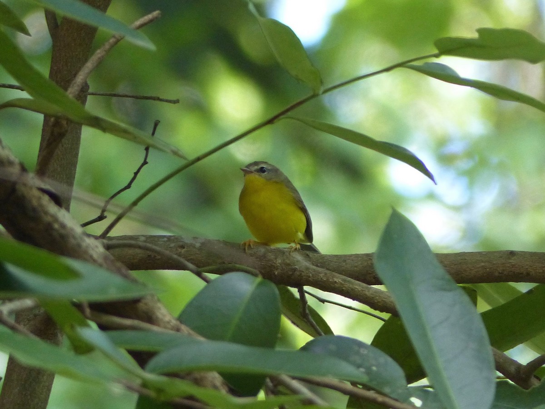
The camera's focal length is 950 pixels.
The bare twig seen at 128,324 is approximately 0.7 centimeters in width.
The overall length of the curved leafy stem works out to 34.3 centimeters.
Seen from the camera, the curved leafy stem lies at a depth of 88.9 centimeters.
